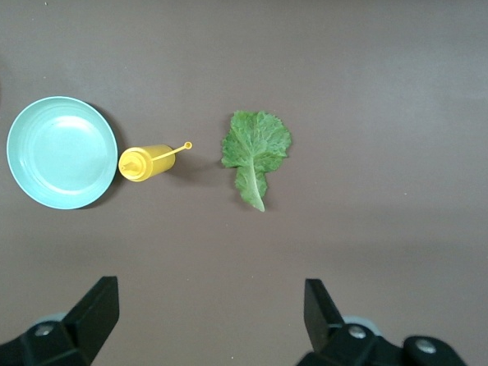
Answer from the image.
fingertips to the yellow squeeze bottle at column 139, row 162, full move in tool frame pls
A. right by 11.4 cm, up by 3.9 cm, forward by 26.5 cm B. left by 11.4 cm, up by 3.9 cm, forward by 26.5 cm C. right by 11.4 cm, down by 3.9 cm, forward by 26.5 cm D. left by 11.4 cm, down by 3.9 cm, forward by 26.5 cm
B.
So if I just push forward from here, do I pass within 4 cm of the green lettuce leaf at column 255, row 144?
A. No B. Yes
A.
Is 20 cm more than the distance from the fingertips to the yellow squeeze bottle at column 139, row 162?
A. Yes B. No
B.
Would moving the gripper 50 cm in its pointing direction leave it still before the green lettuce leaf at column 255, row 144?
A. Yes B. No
B.
